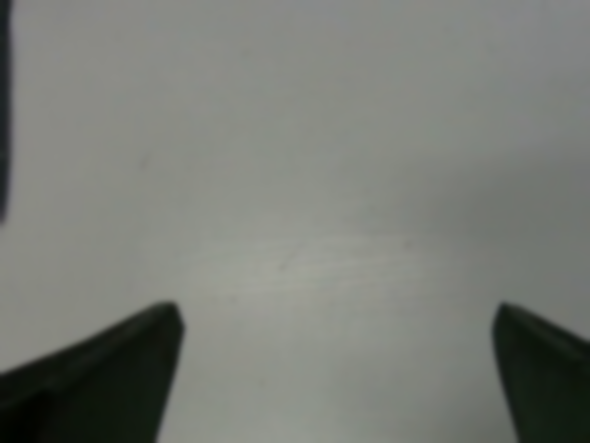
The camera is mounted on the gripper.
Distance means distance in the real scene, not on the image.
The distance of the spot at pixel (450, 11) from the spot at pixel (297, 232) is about 6.3 inches.
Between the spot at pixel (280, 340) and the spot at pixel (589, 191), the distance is 7.4 inches.
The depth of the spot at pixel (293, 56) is 13.1 inches.
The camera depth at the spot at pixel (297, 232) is 12.3 inches.
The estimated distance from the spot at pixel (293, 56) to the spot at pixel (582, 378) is 11.1 inches.
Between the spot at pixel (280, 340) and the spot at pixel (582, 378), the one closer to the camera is the spot at pixel (582, 378).
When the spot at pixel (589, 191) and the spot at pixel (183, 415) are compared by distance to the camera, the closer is the spot at pixel (589, 191).
